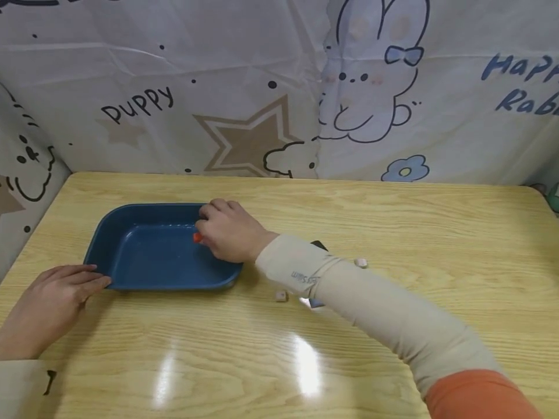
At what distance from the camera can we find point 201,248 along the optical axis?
1.643 feet

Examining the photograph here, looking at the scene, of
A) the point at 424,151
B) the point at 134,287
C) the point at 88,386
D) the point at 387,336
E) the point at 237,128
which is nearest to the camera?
the point at 387,336

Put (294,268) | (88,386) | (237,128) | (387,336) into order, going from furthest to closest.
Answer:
(237,128) → (88,386) → (294,268) → (387,336)

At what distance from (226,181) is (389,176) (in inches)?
13.55

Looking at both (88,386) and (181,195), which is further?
(181,195)

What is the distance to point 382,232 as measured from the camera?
55.3cm

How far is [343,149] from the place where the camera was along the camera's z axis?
0.572 metres

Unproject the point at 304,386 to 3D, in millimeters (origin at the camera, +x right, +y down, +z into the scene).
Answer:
(34, 272, 401)

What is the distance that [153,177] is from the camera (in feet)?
2.046

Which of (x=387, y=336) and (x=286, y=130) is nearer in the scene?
(x=387, y=336)

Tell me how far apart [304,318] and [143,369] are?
24.5cm

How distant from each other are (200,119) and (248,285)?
1.072ft

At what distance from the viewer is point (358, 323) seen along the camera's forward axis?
0.300 m

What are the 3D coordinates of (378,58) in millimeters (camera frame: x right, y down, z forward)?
(143, -244, 428)

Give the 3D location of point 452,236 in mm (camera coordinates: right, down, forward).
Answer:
(320, 56, 554)

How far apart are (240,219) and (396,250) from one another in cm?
30.3

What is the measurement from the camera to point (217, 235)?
0.378 m

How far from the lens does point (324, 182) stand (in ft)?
2.055

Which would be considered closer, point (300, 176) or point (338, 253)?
point (338, 253)

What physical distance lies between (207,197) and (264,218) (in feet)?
0.433

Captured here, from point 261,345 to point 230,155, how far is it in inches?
14.73

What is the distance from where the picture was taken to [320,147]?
56.1 centimetres

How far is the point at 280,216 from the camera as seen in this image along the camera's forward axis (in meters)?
0.566
